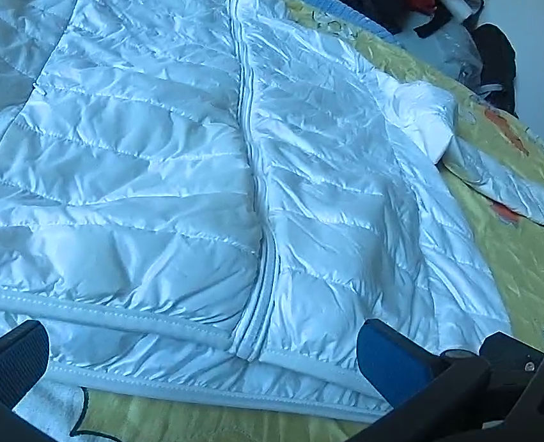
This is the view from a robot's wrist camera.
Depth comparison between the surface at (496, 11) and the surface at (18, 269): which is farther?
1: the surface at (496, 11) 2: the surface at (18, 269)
1
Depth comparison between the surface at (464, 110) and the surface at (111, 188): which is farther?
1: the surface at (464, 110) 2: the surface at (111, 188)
1
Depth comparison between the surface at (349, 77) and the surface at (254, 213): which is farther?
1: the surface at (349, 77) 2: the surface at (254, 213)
1
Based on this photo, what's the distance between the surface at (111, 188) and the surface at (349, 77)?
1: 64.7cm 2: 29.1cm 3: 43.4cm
3
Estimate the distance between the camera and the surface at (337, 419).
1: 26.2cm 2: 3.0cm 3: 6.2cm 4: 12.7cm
1
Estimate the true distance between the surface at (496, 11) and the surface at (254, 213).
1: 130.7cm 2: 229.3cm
2
